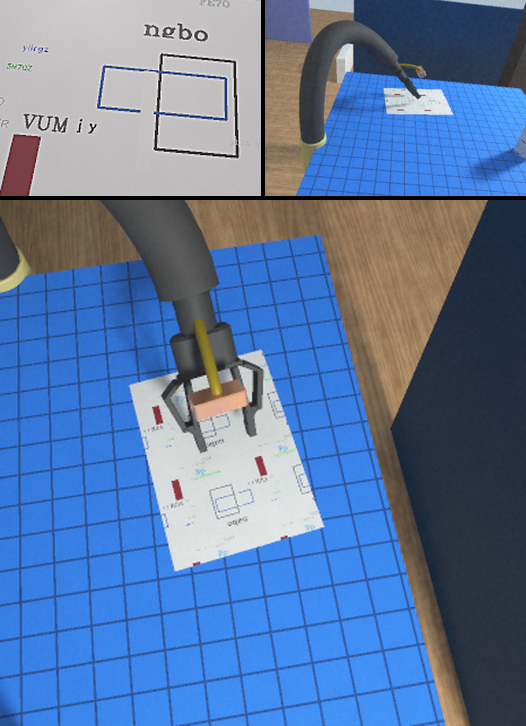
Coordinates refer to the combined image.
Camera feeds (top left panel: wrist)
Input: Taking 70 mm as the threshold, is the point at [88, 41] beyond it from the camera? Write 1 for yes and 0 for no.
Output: 1
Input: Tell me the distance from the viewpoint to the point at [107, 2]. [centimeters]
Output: 17.4 cm
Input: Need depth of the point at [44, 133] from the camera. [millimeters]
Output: 144 mm
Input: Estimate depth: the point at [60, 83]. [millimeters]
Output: 154 mm
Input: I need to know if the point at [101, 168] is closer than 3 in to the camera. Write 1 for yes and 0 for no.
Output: 0
